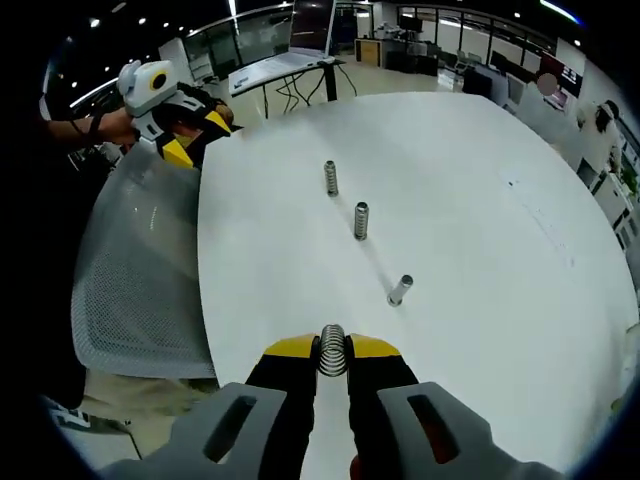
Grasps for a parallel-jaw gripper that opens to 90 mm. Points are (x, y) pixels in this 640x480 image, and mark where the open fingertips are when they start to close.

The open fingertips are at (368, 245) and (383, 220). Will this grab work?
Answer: No

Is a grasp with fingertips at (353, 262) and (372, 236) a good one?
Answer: No

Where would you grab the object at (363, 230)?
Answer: [[349, 241], [370, 207]]

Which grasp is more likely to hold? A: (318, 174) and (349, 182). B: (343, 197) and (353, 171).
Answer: A

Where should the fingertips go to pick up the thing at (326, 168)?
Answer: [[318, 178], [345, 181]]

